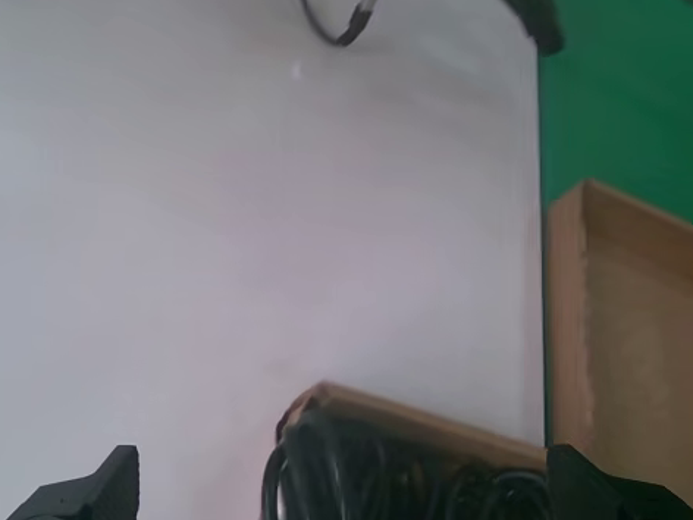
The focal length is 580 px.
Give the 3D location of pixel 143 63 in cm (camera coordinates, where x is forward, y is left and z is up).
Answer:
(41.5, 15.2, 14.7)

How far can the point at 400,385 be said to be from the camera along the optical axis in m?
0.38

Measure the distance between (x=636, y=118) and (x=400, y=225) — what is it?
38.2 centimetres

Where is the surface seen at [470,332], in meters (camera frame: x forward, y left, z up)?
(0.424, -0.089, -0.052)

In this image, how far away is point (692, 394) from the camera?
0.49 meters

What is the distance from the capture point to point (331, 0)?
0.54m

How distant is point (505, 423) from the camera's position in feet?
1.31

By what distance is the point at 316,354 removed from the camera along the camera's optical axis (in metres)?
0.37

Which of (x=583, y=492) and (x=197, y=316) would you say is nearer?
(x=583, y=492)

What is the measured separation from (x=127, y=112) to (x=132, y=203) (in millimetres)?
75

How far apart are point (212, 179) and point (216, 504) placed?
8.11 inches

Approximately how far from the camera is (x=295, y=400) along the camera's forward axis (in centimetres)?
33.7

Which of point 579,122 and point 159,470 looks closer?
point 159,470

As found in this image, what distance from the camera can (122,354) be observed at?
0.32 metres

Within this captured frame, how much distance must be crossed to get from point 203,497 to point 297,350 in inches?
3.96

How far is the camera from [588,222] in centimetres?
51.6

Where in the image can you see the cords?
(394, 507)

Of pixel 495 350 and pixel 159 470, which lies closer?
pixel 159 470
